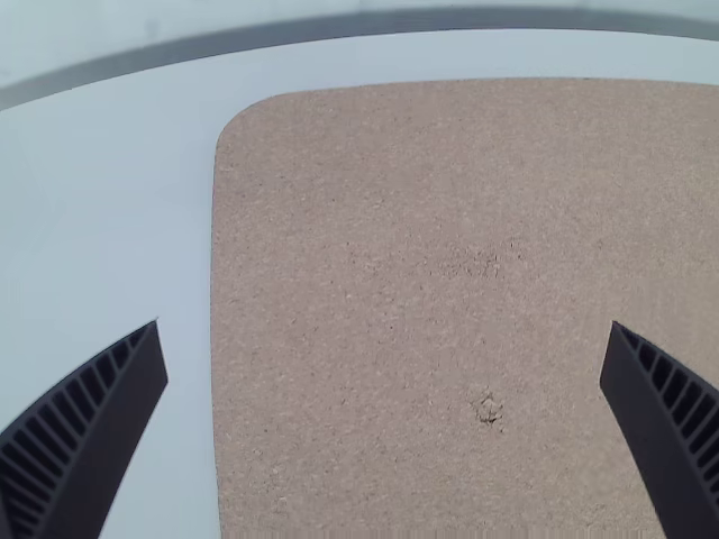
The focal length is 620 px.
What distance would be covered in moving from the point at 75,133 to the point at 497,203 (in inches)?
10.05

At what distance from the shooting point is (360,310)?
0.279 m

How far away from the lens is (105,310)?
282 mm

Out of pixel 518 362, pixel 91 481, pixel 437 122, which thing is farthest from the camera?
pixel 437 122

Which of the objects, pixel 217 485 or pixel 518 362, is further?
pixel 518 362

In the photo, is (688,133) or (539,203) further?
(688,133)

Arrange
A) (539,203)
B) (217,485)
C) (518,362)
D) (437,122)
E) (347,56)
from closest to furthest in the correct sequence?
(217,485) < (518,362) < (539,203) < (437,122) < (347,56)

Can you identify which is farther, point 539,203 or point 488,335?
point 539,203

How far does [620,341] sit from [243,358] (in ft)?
0.614

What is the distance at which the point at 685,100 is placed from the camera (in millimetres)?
338

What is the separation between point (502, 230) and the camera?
296 mm

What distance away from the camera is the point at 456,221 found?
29.9cm

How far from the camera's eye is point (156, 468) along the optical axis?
0.250 m

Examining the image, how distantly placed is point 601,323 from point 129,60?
2.123ft

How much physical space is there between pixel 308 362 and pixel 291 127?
0.433ft

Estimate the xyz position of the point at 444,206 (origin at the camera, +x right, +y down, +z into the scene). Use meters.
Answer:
(0.028, -0.037, 0.303)

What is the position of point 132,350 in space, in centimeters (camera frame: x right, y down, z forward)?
(-5.2, 1.4, 11.6)

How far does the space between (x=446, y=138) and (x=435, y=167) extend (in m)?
0.020

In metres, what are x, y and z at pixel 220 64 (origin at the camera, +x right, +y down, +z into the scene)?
(-0.103, -0.133, 0.349)

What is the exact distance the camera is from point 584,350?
0.271 meters

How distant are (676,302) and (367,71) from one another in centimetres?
21.5

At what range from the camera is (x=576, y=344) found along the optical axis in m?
0.272

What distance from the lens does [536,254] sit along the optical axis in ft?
0.955
